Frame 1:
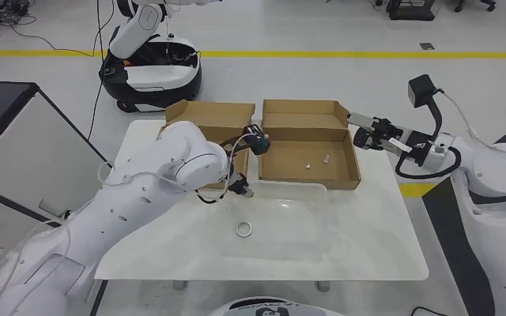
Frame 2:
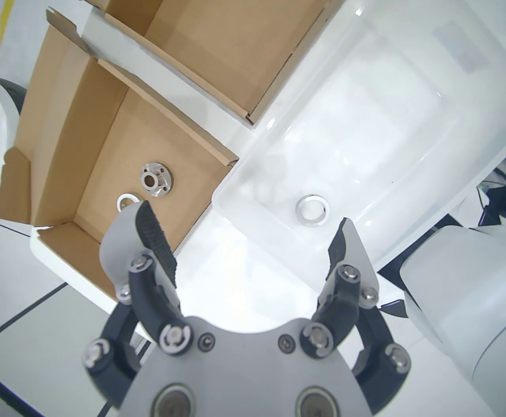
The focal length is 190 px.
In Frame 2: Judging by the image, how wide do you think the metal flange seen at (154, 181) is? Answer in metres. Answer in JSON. {"result_m": 0.049}
